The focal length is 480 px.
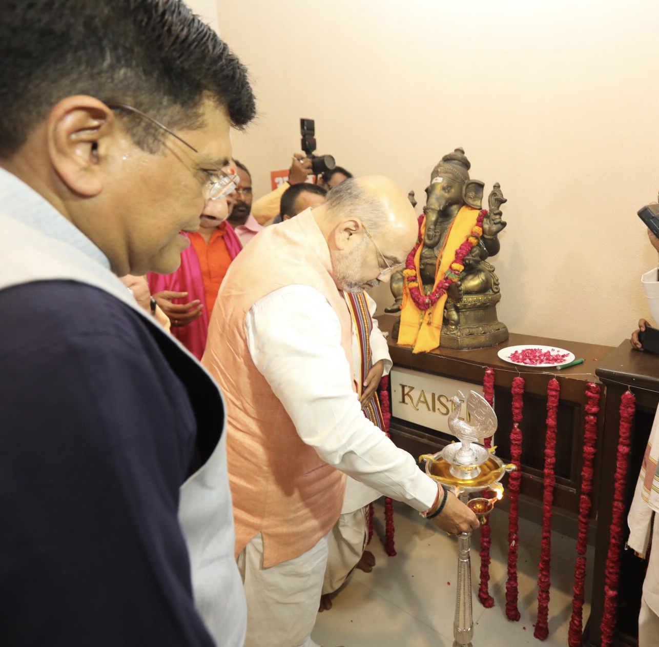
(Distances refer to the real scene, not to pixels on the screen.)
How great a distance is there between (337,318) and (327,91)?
2.16m

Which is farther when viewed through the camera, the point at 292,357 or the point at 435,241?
the point at 435,241

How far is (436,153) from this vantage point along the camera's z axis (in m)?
2.38

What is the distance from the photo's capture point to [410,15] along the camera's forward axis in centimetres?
234

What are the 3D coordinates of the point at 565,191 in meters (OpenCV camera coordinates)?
(0.99, -0.55, 2.00)

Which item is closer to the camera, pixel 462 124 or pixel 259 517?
pixel 259 517

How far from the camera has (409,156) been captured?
249cm

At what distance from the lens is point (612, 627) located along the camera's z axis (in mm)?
1527

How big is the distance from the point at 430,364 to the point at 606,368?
0.66 m

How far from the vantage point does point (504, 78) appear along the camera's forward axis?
6.85 feet

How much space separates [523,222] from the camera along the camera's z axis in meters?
2.14

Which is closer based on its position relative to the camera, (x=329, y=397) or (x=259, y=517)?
(x=329, y=397)

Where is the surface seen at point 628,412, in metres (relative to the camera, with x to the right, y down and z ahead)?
(0.84, 0.25, 1.35)

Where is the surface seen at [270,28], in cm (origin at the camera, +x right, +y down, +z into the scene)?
(-38, -190, 310)

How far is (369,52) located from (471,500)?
2311mm

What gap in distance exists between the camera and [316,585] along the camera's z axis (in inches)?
54.4

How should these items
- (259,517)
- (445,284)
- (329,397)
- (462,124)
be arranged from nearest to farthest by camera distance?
1. (329,397)
2. (259,517)
3. (445,284)
4. (462,124)

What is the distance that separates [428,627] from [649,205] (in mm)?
1648

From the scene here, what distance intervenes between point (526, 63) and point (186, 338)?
1.90 meters

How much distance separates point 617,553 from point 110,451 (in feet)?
5.48

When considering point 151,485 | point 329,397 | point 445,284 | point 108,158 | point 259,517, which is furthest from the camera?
point 445,284

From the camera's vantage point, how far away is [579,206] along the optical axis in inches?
77.8

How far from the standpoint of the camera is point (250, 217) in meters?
2.73
